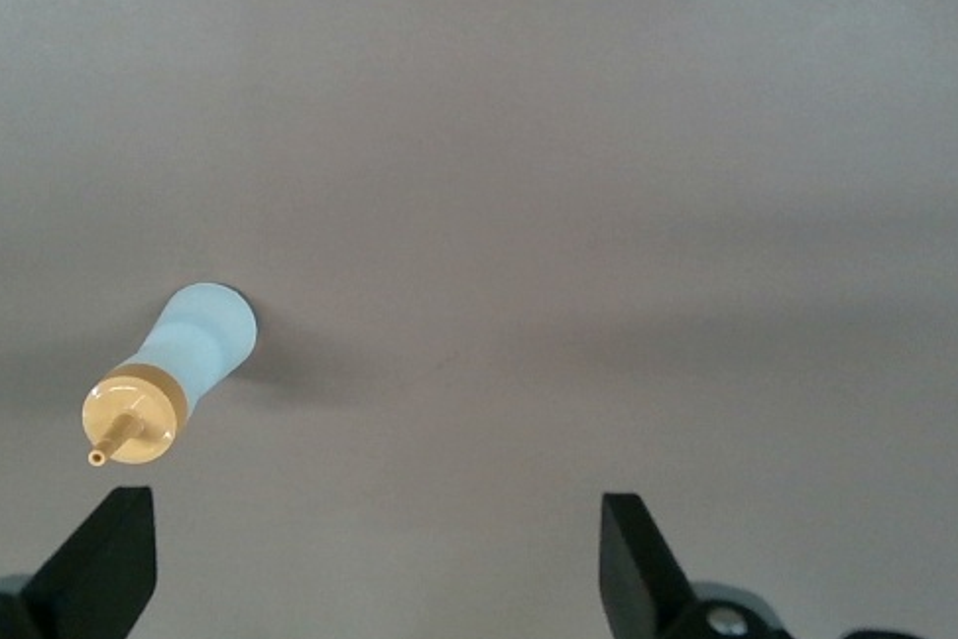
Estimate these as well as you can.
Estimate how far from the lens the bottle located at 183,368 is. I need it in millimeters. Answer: About 444 mm.
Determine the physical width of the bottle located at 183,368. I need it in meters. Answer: About 0.046 m.
